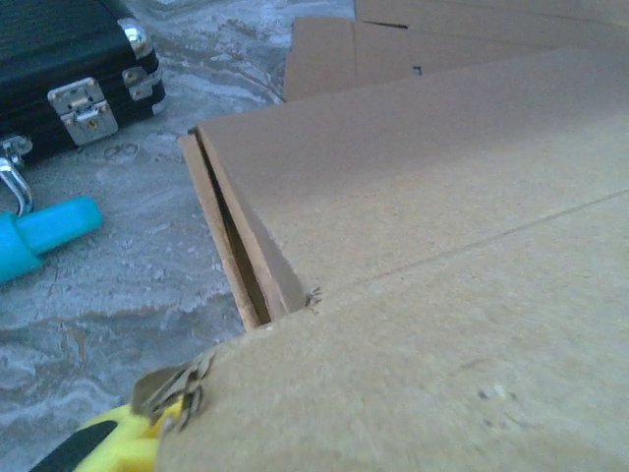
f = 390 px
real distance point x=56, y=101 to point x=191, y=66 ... 11.7cm
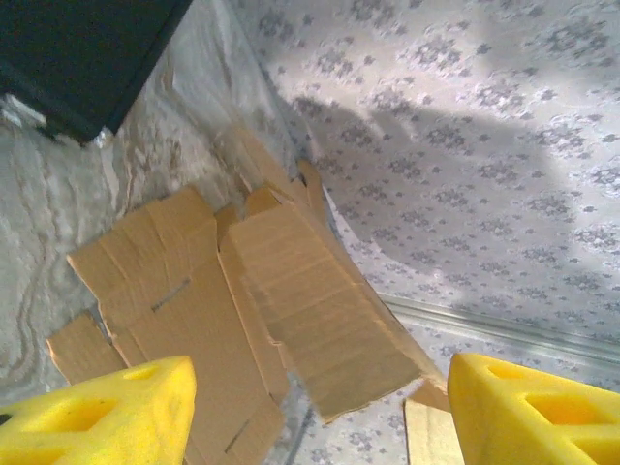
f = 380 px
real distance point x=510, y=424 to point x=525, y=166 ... 50.0cm
